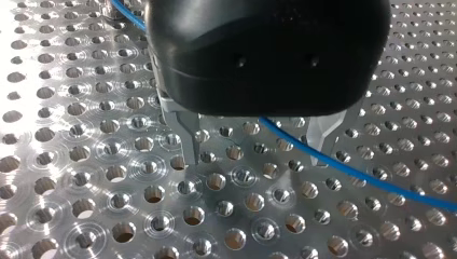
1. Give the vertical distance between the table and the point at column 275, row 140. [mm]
Its height is 0 mm.
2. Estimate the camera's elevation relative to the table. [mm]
It's 132 mm up.
